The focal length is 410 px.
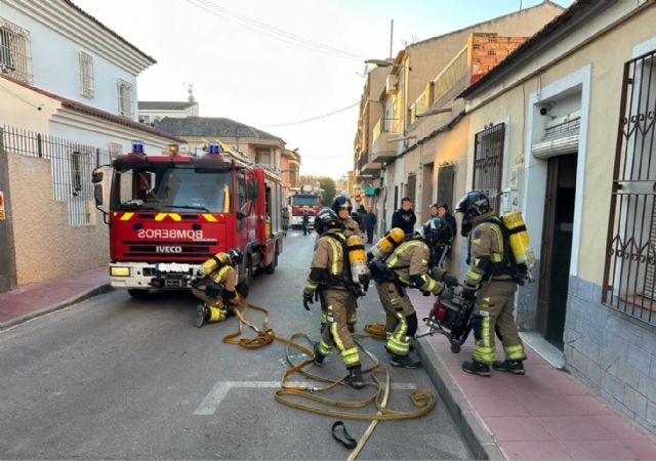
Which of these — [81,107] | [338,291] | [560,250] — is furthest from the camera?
[81,107]

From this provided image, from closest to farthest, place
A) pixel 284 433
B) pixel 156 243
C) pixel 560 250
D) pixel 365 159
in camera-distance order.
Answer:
pixel 284 433, pixel 560 250, pixel 156 243, pixel 365 159

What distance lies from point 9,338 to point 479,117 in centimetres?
776

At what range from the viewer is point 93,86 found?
44.4 ft

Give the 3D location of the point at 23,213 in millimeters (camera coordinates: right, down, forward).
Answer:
(-5796, -321, 7699)

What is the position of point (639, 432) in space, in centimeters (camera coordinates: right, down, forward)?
(229, 149, 299)

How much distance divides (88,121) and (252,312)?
8225 mm

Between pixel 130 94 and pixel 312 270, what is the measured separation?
15085 millimetres

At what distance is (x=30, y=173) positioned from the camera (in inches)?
309

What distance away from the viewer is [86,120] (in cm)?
1105

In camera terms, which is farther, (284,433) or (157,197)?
(157,197)

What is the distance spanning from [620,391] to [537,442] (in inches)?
38.3

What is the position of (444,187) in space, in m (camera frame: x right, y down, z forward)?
(2.56, -0.94, 8.91)

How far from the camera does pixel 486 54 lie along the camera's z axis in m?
7.62

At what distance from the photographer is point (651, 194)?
2.93 metres

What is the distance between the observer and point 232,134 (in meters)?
39.4

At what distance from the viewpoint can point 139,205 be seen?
21.0 feet

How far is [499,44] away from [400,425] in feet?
23.5

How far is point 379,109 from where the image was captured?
82.6 feet

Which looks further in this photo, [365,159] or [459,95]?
[365,159]

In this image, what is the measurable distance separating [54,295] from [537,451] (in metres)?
7.79

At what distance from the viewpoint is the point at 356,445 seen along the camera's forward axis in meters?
3.02

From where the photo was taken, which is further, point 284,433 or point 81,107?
point 81,107
